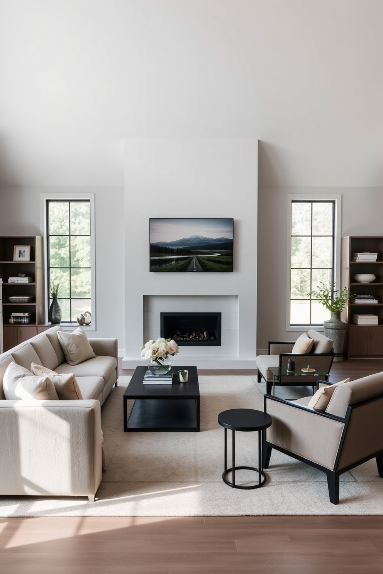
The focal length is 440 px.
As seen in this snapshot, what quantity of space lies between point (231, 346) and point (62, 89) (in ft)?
13.9

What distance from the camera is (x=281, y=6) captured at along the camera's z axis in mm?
4570

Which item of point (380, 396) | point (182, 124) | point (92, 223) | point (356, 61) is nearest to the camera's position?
point (380, 396)

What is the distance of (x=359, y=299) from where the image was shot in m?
7.24

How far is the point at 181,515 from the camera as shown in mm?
2834

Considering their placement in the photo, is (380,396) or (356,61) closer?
(380,396)

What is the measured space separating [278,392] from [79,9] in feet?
15.8

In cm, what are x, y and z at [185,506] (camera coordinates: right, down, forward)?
(-4, 145, 294)

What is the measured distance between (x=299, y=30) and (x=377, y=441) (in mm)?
4256

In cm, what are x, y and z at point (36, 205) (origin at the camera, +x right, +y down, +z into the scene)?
(-255, -136, 734)

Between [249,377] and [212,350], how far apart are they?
2.85 feet

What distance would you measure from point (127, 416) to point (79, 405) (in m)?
1.69

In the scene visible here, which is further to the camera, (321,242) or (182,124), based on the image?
(321,242)

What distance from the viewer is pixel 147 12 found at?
4645 millimetres

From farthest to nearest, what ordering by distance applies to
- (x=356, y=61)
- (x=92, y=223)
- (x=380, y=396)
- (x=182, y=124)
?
(x=92, y=223)
(x=182, y=124)
(x=356, y=61)
(x=380, y=396)

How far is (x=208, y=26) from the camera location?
15.8ft

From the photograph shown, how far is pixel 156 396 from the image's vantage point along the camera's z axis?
13.6ft

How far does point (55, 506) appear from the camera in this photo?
2945mm

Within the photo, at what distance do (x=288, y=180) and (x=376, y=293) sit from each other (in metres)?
2.42

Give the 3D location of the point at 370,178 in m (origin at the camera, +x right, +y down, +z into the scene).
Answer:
(2.89, -1.75, 7.18)

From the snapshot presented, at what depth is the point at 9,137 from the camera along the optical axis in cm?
645

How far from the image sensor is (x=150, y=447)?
3859mm

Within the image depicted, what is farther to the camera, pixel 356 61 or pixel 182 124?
pixel 182 124
